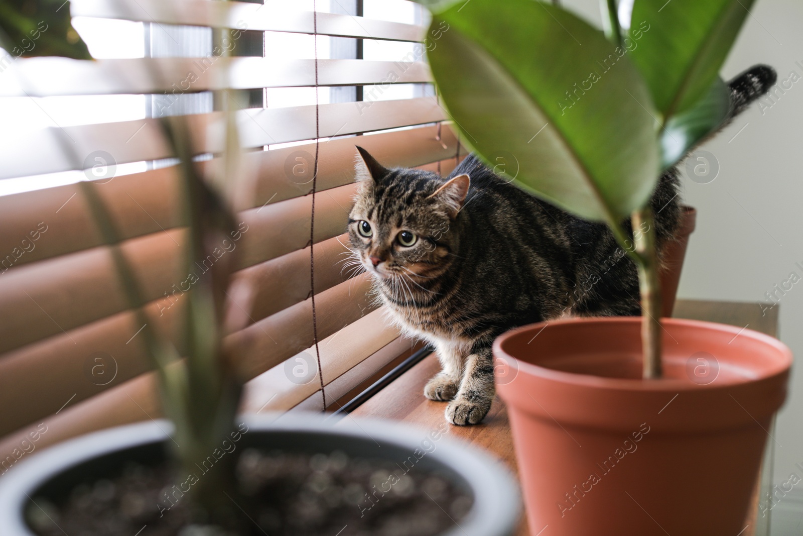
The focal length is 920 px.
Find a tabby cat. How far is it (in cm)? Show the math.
Pixel: (493, 258)
Endpoints: (377, 293), (773, 81)
Apparent span = sqrt((773 - 377)^2 + (293 - 81)^2) = 449 px
True span: about 49.0 cm
Depth = focal length * true span / apparent span = 920 * 49.0 / 449 = 100.4 cm
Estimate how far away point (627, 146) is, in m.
0.57
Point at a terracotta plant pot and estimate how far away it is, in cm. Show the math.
Pixel: (676, 260)
Endpoints: (662, 315), (690, 206)
Apparent span = sqrt((690 - 662)^2 + (315 - 206)^2) = 113 px
True span: about 12.9 cm
Depth = focal length * true span / apparent span = 920 * 12.9 / 113 = 105.0 cm
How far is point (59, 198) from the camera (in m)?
0.65
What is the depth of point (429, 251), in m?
0.98
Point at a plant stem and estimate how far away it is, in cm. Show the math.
Pixel: (649, 290)
Endpoints: (642, 208), (654, 379)
Apparent span = sqrt((654 - 642)^2 + (379 - 208)^2) = 171 px
True span: about 11.6 cm
Depth = focal length * true span / apparent span = 920 * 11.6 / 171 = 62.4 cm
